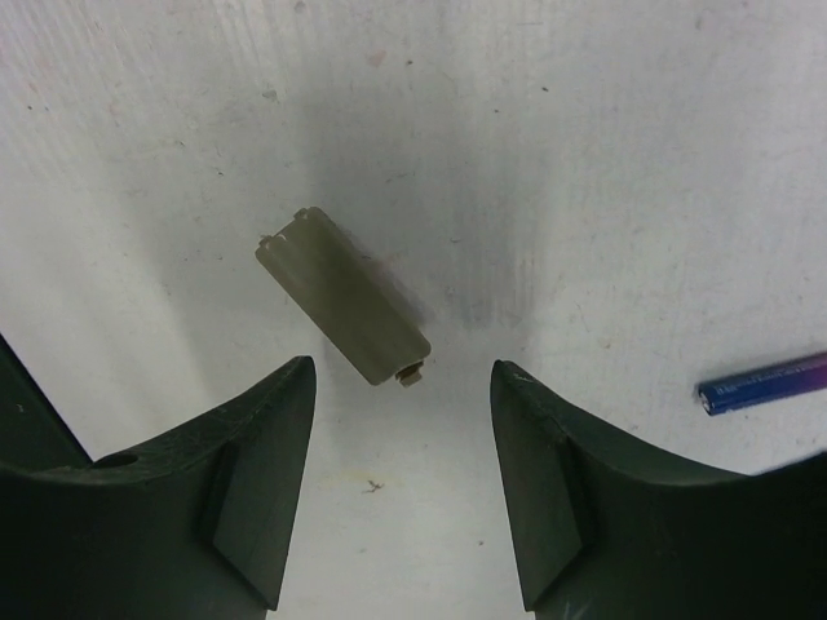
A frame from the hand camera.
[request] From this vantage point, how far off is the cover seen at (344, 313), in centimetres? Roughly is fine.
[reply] 15 cm
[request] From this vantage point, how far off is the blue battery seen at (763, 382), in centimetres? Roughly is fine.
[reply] 16 cm
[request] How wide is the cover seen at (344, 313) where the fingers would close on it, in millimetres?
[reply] 21 mm
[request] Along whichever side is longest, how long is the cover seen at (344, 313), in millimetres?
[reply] 61 mm
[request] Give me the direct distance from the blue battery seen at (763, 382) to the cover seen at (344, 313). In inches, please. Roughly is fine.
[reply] 5 in
